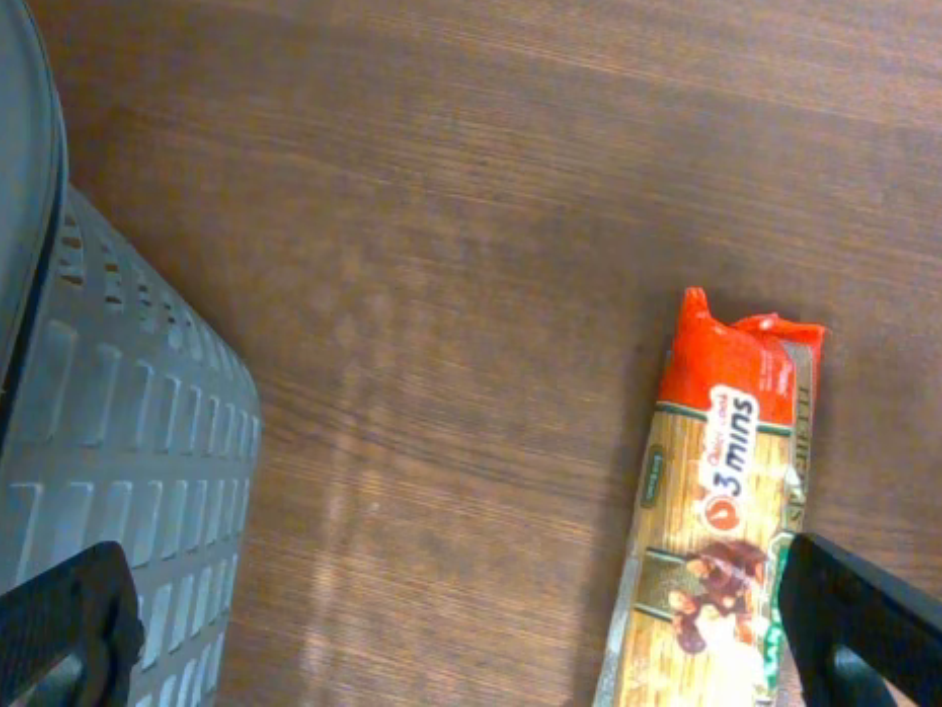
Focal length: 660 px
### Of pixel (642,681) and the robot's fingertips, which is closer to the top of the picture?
The robot's fingertips

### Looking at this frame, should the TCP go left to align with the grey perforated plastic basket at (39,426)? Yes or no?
Yes

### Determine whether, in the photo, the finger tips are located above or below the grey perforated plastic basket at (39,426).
Below

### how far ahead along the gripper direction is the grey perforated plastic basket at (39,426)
5 centimeters

